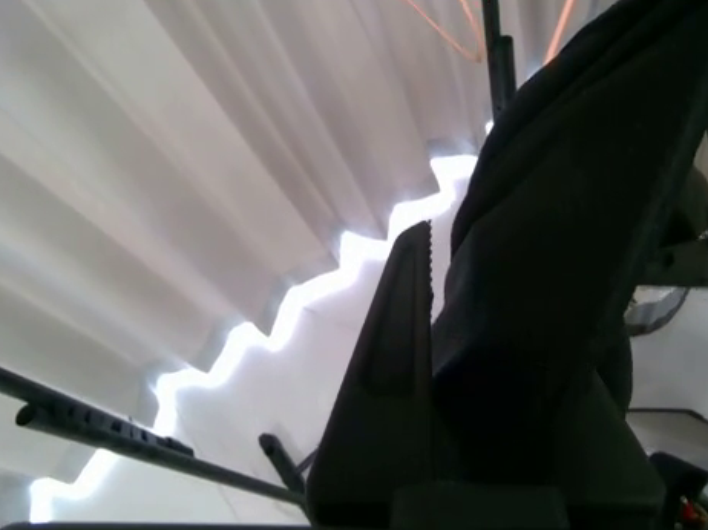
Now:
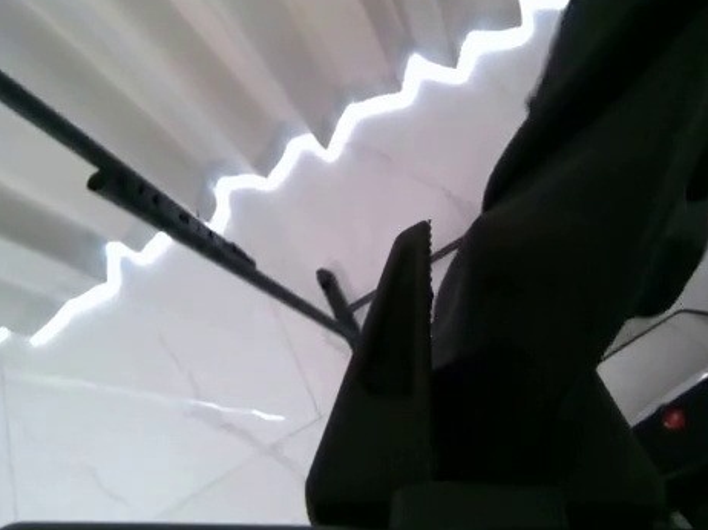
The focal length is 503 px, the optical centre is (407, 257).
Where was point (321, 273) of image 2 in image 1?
[263, 439]
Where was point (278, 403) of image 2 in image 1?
out of view
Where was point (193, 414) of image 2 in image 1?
out of view
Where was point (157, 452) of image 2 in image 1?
out of view
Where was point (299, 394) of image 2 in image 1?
out of view
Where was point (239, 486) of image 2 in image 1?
out of view
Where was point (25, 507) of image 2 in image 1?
out of view
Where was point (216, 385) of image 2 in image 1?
out of view
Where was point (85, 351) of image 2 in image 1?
out of view
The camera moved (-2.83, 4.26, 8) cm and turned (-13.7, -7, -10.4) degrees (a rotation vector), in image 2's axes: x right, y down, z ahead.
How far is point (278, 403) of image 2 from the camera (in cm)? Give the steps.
In image 1: out of view, so can't triangulate
Depth ≈ 115.1 cm
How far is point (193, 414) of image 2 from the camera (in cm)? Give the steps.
In image 1: out of view, so can't triangulate
Depth ≈ 119.3 cm
